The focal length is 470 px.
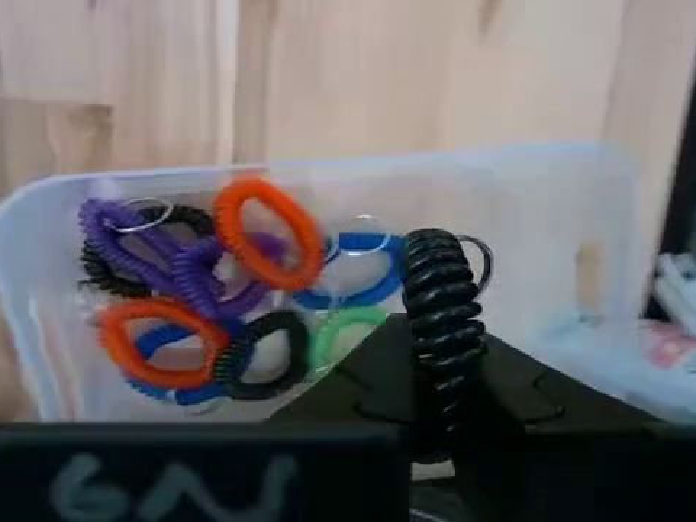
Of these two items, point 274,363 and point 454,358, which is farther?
point 274,363

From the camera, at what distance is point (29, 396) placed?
20.7cm

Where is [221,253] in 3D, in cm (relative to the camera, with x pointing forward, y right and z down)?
(20.0, -5.3, -0.3)

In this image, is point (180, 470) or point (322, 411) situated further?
point (322, 411)

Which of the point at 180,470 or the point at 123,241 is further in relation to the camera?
the point at 123,241

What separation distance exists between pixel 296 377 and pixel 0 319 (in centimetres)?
12.8

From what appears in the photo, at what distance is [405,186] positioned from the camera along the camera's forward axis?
0.763 ft

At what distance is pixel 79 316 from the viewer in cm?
20.6

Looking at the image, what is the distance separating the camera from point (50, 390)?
0.21m

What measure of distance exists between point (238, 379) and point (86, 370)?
6.7 cm

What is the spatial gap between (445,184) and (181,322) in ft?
0.46

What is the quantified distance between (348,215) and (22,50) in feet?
0.49

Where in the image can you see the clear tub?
[535,218]

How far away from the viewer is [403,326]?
0.300 feet

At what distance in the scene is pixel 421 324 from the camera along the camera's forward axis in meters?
0.09

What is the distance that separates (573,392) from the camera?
6.4 centimetres

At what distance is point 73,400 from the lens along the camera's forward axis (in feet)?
0.69

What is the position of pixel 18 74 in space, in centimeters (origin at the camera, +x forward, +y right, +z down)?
(19.5, -13.4, -7.6)

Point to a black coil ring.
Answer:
[440,296]
